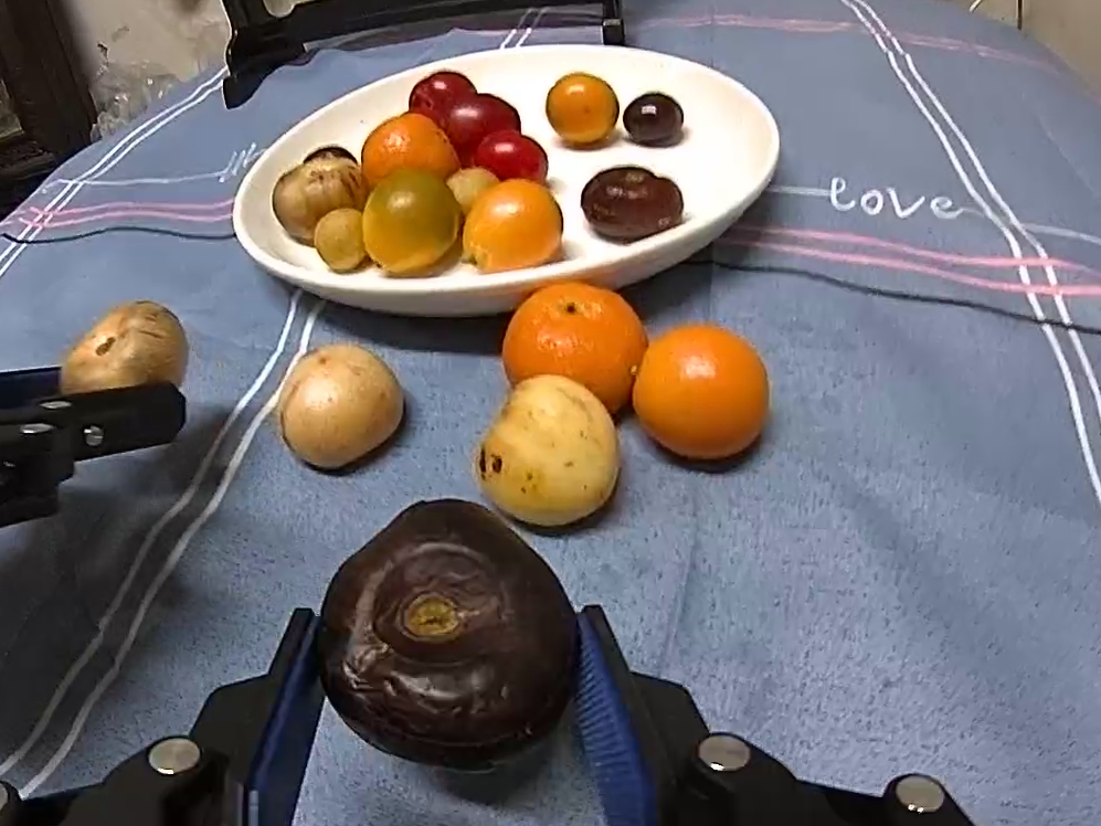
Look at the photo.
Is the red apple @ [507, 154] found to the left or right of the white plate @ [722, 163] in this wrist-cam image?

left

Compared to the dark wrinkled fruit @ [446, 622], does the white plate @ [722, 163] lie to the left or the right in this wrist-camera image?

right

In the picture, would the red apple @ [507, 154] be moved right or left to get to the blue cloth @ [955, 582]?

right

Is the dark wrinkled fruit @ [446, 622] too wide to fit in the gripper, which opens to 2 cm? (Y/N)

Y

